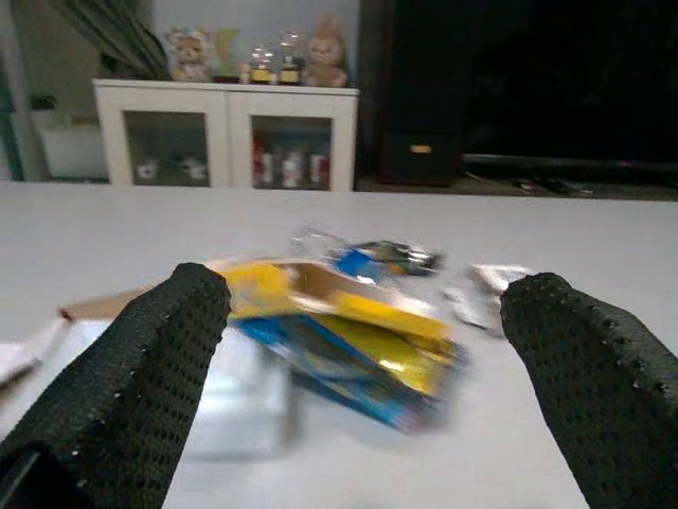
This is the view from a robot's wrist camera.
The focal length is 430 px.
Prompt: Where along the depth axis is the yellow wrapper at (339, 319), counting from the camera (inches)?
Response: 9.8

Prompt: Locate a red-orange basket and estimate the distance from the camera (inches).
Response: Red-orange basket not visible

